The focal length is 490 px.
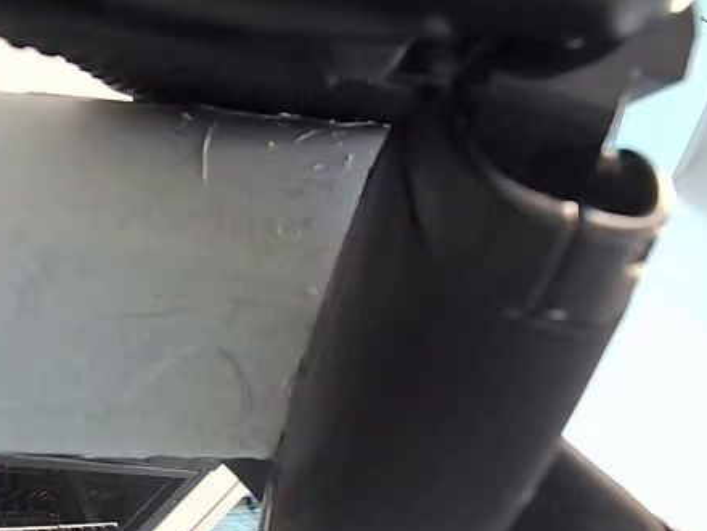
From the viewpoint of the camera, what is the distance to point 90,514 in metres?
0.562

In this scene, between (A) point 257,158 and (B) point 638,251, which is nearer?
(B) point 638,251

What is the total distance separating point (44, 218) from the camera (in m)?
0.072

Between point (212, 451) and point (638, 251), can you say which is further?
point (212, 451)

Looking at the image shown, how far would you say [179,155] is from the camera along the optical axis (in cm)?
7.4

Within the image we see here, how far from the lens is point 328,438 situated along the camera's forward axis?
0.210 ft

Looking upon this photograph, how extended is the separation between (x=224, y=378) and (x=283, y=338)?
0.038ft

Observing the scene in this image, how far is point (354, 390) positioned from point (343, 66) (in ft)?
0.128

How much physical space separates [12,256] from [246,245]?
0.034 metres

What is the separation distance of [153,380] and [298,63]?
0.053 metres

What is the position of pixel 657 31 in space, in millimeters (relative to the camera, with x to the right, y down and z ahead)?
(30, -23, 48)

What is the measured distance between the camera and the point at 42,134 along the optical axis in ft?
0.241

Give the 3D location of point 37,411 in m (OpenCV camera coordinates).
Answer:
(-0.049, 0.023, 0.076)

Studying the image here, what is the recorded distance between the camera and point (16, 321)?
73 mm

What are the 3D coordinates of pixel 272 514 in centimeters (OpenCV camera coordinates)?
(-1.2, 3.7, 7.5)

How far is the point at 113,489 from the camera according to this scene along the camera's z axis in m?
0.570

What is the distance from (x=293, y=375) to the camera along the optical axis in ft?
0.256

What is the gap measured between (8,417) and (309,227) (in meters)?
0.055

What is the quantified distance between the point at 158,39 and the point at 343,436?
0.052m

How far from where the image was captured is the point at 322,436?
65 mm
